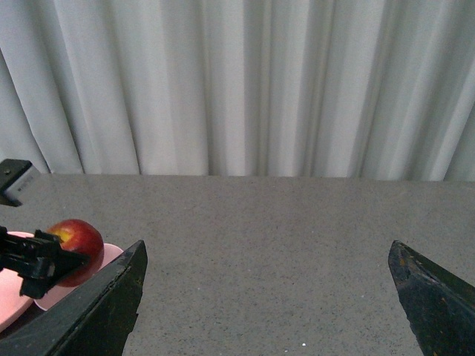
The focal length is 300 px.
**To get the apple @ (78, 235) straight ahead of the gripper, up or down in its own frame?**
down

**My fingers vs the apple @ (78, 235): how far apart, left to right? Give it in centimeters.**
left: 20.7 cm

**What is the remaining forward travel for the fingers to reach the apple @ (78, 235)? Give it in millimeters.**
approx. 205 mm

